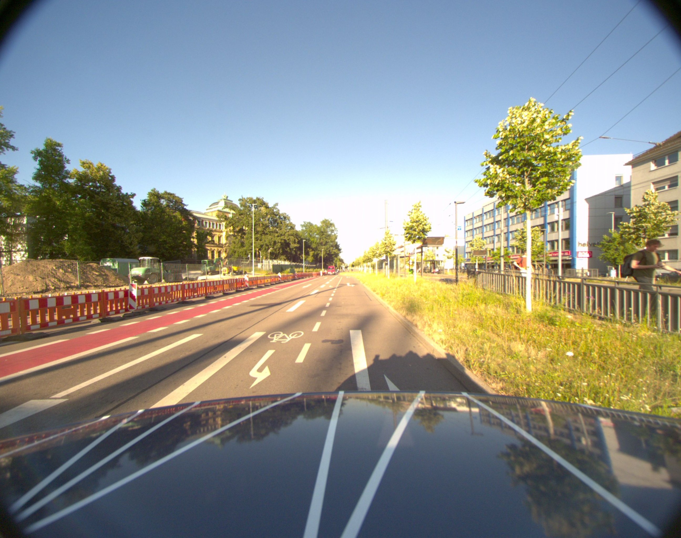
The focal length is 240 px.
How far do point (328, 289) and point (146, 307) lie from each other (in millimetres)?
11348

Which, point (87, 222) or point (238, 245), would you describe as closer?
point (87, 222)

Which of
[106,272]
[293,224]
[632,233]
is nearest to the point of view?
[632,233]

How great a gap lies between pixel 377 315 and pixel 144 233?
47.6 meters

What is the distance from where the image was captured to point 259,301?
44.1 ft

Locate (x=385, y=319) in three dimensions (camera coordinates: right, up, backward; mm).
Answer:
(1372, -1520, -7592)

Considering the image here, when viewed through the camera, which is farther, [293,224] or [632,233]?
[293,224]

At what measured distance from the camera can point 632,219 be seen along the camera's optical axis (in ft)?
51.3

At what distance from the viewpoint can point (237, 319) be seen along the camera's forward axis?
846 centimetres

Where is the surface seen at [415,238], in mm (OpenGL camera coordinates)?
(4857, 2182, -15692)

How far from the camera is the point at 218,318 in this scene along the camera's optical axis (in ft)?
29.1

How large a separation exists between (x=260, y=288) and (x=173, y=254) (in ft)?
98.8

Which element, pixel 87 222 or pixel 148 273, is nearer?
pixel 148 273

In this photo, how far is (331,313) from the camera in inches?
351

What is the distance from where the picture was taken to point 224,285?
17.4 meters

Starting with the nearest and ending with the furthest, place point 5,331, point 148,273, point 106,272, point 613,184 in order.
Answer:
1. point 5,331
2. point 106,272
3. point 148,273
4. point 613,184

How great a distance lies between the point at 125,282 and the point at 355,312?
69.6 ft

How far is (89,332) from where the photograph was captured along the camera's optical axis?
743 cm

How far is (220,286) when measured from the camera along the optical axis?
660 inches

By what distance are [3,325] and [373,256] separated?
109ft

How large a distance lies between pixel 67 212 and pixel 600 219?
77528 mm

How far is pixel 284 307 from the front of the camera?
10.8m

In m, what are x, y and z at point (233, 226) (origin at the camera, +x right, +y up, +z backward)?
(-33.90, 14.25, -74.70)
